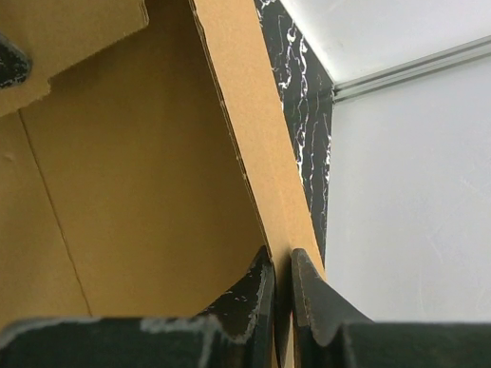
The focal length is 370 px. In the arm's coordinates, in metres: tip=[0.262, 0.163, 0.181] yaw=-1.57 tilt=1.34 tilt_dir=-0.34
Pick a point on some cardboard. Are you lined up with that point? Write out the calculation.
Cardboard: at (135, 187)
Where the gripper would land if lowered vertically: (143, 273)
Gap right in the picture: about -0.018 m
Gap up in the picture: about 0.041 m
Picture right, in the arm's axes = (cos(yaw), sin(yaw)) = (cos(-1.57), sin(-1.57)) = (0.001, -1.000)
Picture up, in the arm's axes = (-sin(yaw), cos(yaw)) = (1.000, 0.001)
Move = gap right * picture right + gap up * picture up = -0.018 * (0.001, -1.000) + 0.041 * (1.000, 0.001) = (0.041, 0.018) m
Target = tip + move = (0.262, 0.163) + (0.041, 0.018) = (0.303, 0.181) m
Distance to move = sqrt(0.041^2 + 0.018^2) = 0.045 m
Lined up (within 0.02 m)? 0.045 >= 0.02, so no
